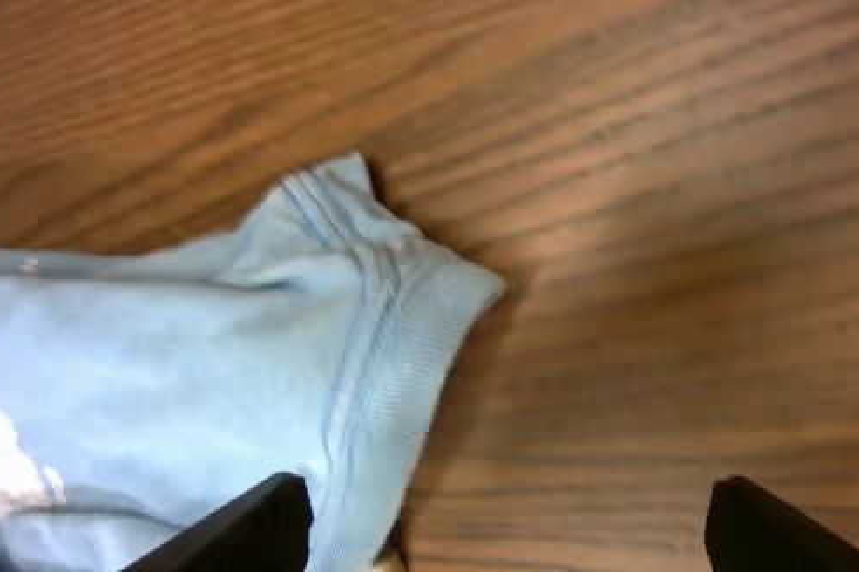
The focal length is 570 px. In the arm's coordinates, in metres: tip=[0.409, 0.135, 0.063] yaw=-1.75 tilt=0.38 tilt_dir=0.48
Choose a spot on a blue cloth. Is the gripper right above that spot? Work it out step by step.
Blue cloth: at (192, 368)
Going straight down, the gripper lands at: (567, 389)
Gap right in the image: about -0.107 m
Gap up in the image: about 0.004 m
Image right, in the arm's axes = (cos(yaw), sin(yaw)) = (cos(-1.75), sin(-1.75)) = (-0.178, -0.984)
Image up, in the arm's axes = (-sin(yaw), cos(yaw)) = (0.984, -0.178)
Move = gap right * image right + gap up * image up = -0.107 * (-0.178, -0.984) + 0.004 * (0.984, -0.178) = (0.023, 0.105) m
Goal = tip + move = (0.409, 0.135) + (0.023, 0.105) = (0.432, 0.240) m
Length of the move = sqrt(0.023^2 + 0.105^2) = 0.107 m
Lined up (within 0.02 m)? 0.107 >= 0.02, so no
